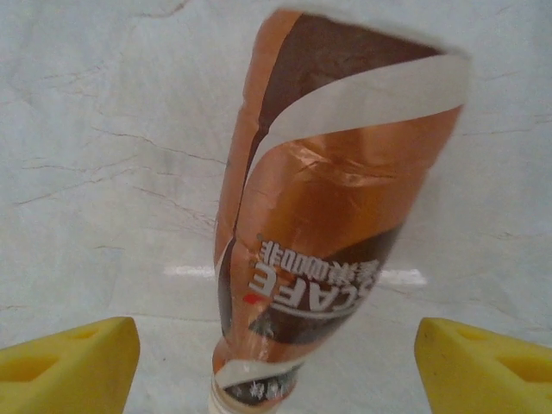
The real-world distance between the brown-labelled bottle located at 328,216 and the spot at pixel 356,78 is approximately 3.1 centimeters.
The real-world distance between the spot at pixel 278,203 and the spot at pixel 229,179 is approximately 2.1 centimeters.
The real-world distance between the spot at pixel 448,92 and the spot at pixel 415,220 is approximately 7.3 centimeters.
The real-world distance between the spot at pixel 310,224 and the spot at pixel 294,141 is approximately 2.1 centimeters.
